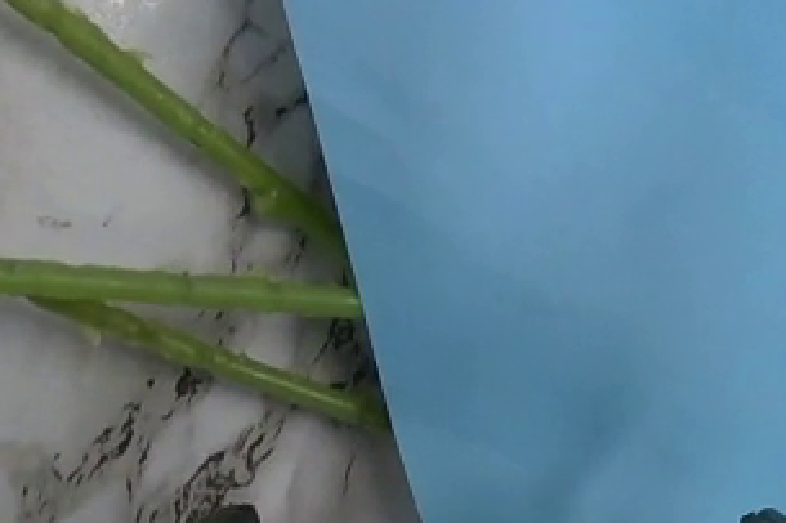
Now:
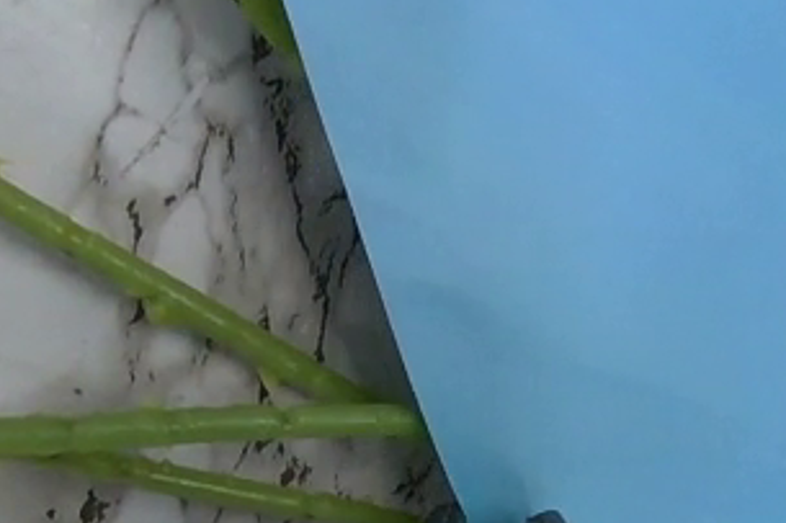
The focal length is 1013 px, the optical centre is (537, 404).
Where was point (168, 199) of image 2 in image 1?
[280, 110]
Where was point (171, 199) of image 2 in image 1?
[282, 110]
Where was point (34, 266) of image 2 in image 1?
[160, 156]
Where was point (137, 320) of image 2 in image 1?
[244, 214]
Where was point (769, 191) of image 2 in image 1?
out of view
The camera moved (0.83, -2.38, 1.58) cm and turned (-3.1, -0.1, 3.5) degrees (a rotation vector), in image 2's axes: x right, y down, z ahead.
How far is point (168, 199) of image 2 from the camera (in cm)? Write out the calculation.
In image 1: (280, 110)
Lens distortion: small
With the camera's turn undone = (280, 110) rotated by (3.1, 0.1, -3.5) degrees = (258, 66)
Shift in y = 66 - 199 = -133 px
Pixels from centre = 66 - 404 = -338 px
Depth = (focal length × move down - pixels from centre × move ahead) / shift = (1013 × (-2.38) - (-338) × 1.58) / (-133) = (-2410.94 - (-534.04)) / (-133) = -1876.9 / (-133) = 14.1 cm
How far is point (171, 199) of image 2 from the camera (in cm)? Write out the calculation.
In image 1: (282, 110)
Lens distortion: small
With the camera's turn undone = (282, 110) rotated by (3.1, 0.1, -3.5) degrees = (260, 66)
Shift in y = 66 - 199 = -133 px
Pixels from centre = 66 - 404 = -338 px
Depth = (focal length × move down - pixels from centre × move ahead) / shift = (1013 × (-2.38) - (-338) × 1.58) / (-133) = (-2410.94 - (-534.04)) / (-133) = -1876.9 / (-133) = 14.1 cm
